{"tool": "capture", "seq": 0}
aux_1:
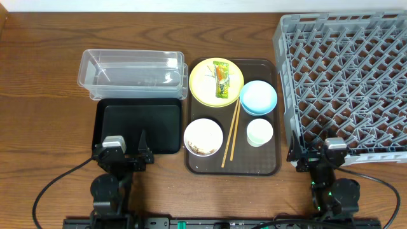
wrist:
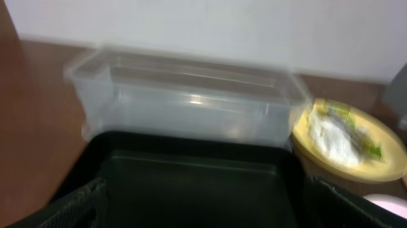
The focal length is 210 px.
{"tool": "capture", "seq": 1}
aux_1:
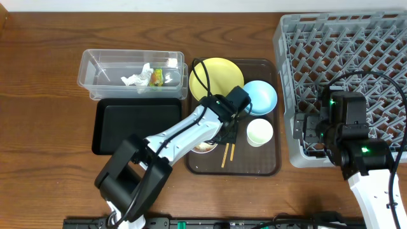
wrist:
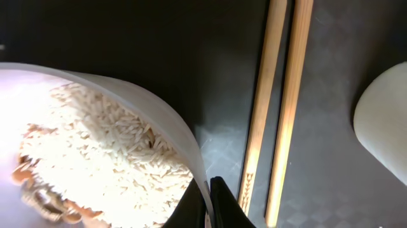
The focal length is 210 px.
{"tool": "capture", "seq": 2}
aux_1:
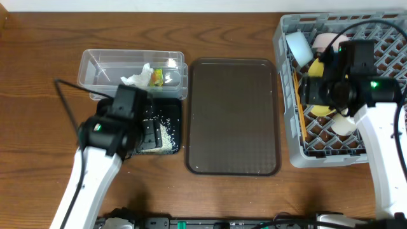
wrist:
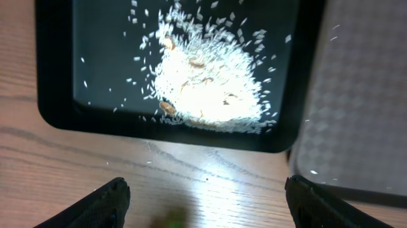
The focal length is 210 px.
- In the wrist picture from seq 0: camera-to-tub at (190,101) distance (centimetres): 26.1
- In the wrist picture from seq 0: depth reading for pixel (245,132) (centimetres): 28.3
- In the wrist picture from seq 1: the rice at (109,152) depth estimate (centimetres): 11.2
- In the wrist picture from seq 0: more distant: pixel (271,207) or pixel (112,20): pixel (112,20)
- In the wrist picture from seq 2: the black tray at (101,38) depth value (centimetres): 23.5
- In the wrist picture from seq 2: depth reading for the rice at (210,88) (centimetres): 23.6
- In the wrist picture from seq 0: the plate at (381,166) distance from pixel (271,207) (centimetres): 21.0
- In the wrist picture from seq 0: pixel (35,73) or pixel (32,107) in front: pixel (32,107)
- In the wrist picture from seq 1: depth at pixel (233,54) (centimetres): 10.5
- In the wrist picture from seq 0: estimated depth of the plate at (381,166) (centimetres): 32.2
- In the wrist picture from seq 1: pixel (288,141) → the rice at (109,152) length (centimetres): 10.1
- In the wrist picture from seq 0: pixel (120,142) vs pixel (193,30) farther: pixel (193,30)
